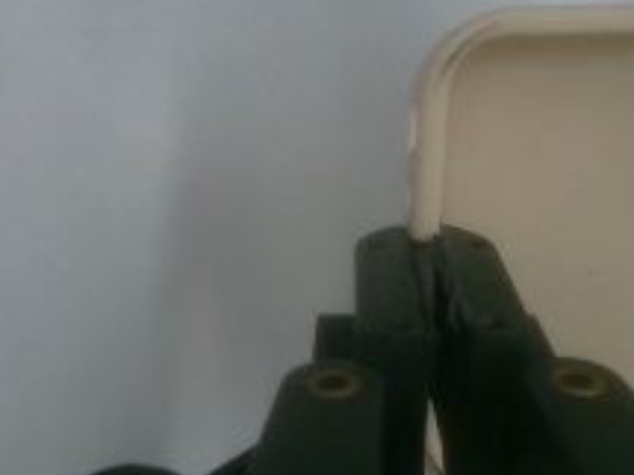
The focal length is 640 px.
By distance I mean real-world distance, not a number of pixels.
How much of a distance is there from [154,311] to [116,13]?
0.09 m

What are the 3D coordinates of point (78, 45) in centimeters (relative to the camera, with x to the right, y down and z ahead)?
(-6.5, -5.3, 18.0)

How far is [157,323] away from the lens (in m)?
0.16

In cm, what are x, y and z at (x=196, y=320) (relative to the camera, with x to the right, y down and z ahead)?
(-3.0, 2.1, 16.6)

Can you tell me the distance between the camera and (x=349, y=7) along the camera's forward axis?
0.704 feet

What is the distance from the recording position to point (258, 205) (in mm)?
181

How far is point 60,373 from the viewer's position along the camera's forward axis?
153mm

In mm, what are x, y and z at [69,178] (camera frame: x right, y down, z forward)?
(-63, -15, 168)

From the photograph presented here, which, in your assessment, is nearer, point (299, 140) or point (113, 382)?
point (113, 382)

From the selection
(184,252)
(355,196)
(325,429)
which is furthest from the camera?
(355,196)

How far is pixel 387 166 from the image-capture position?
199mm

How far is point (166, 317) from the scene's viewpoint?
0.539 feet

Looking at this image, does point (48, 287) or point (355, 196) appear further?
point (355, 196)

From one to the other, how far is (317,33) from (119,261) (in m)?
0.10

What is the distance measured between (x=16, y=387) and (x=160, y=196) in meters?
0.06

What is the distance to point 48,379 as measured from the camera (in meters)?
0.15

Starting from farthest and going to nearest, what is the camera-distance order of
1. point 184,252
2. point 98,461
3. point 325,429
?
point 184,252, point 98,461, point 325,429

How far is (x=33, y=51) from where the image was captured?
0.575 ft

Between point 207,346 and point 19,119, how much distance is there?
0.07m

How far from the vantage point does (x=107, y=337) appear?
0.16 metres

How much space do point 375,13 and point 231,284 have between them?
0.356 feet

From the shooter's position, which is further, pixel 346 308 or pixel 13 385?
pixel 346 308
